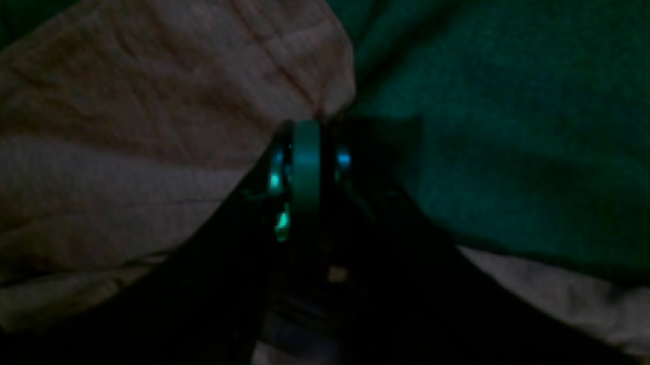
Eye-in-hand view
Operator: Quick one: depth of the surface at (306, 323)?
Robot: around 0.126 m
Operator: Next, the distance between the surface at (369, 19) and the surface at (306, 323).
Robot: around 0.109 m
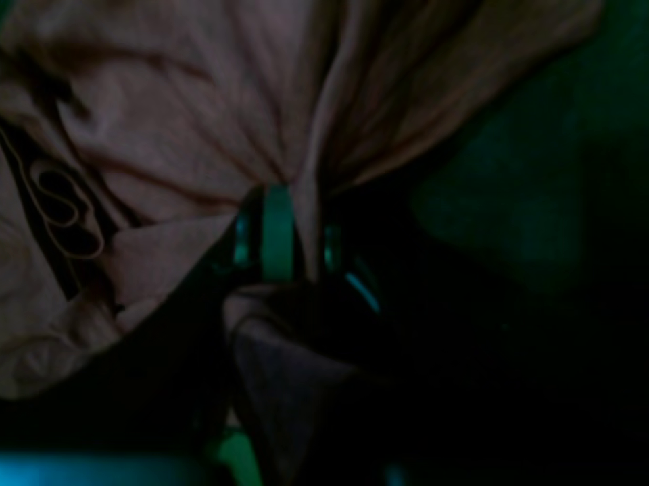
Operator: Quick one: depth of the surface at (528, 144)?
Robot: around 0.079 m
Operator: Next, the distance between the surface at (453, 206) and the surface at (261, 231).
Robot: around 0.046 m
